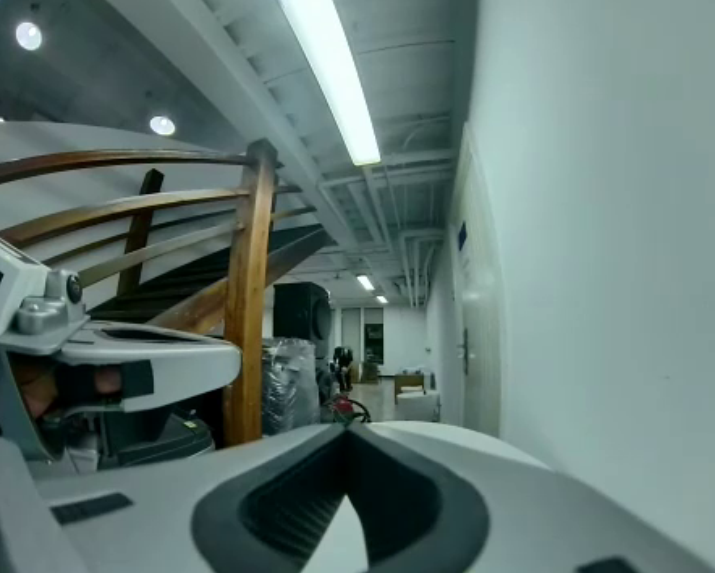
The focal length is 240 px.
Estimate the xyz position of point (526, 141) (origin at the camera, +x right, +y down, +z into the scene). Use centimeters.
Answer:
(41.6, -36.2, 49.5)

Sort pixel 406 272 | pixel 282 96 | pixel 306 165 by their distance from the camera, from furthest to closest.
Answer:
pixel 406 272
pixel 306 165
pixel 282 96

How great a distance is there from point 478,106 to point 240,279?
1.157m

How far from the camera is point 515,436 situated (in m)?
0.592

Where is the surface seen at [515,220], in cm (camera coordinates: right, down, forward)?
(45.5, -19.4, 63.4)

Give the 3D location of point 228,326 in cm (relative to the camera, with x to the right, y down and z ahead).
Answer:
(-54.1, 16.2, 94.1)

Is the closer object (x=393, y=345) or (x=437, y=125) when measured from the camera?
(x=437, y=125)

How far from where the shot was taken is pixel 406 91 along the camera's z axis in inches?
39.04

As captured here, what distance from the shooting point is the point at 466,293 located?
4.150 feet

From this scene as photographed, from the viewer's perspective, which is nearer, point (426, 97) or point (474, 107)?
point (474, 107)

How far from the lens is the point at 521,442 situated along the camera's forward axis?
1.779 feet

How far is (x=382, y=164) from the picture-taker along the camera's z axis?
1.362 meters

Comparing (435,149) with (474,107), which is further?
(435,149)

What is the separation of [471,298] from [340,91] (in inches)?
42.88

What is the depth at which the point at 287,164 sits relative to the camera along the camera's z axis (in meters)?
1.246

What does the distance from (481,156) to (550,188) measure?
497mm

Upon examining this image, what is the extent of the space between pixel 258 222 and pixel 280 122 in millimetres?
546

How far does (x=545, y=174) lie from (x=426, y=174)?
1.100 metres

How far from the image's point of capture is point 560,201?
0.406 metres

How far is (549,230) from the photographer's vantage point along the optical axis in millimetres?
462

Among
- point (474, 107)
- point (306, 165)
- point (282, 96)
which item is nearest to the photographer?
point (474, 107)

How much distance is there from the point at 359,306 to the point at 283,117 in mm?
1945

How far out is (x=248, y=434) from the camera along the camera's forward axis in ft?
2.730
